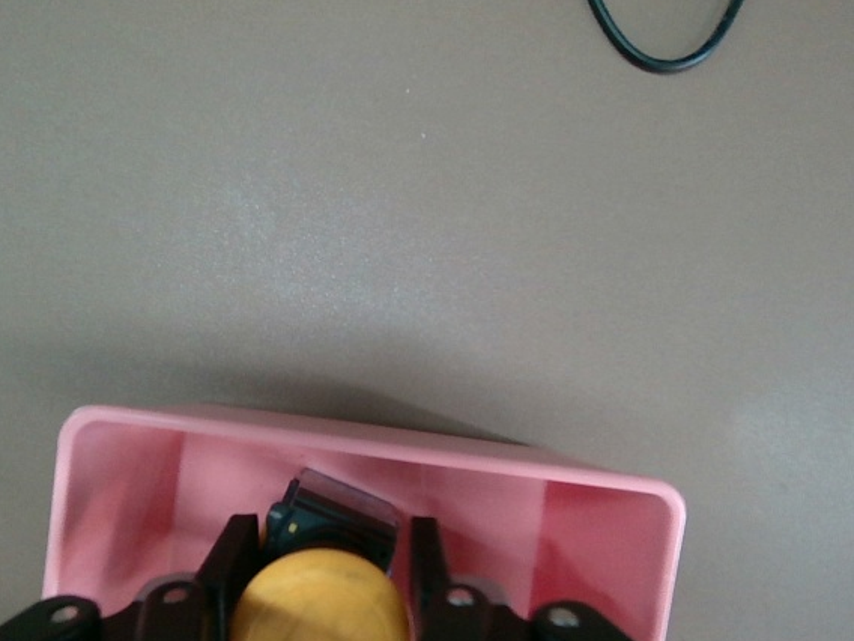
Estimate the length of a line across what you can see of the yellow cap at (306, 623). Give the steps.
True span ≈ 3.7 cm
Opposite edges: (233, 623), (408, 623)
Apparent span = 408 - 233 = 175 px
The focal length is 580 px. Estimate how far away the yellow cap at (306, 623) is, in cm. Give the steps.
Distance = focal length × true span / apparent span = 580 × 3.7 / 175 = 12.3 cm
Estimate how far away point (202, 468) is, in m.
0.20
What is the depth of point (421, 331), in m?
0.20
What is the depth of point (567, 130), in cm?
20.1
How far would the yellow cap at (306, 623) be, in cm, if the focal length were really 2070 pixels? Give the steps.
Distance = focal length × true span / apparent span = 2070 × 3.7 / 175 = 43.8 cm
